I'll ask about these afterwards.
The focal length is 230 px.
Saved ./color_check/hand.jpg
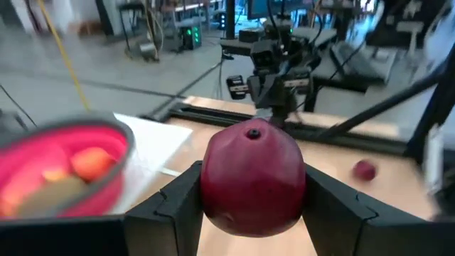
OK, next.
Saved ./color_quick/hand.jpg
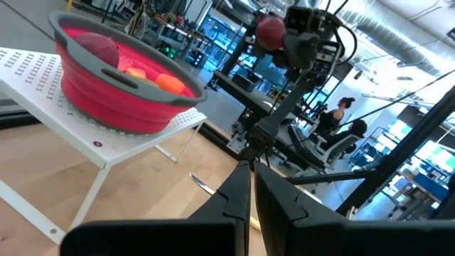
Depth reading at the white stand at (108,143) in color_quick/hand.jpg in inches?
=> The camera is separated from the white stand at (108,143) in color_quick/hand.jpg by 9.8 inches.
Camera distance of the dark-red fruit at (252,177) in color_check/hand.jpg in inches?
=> The dark-red fruit at (252,177) in color_check/hand.jpg appears at a camera distance of 3.2 inches.
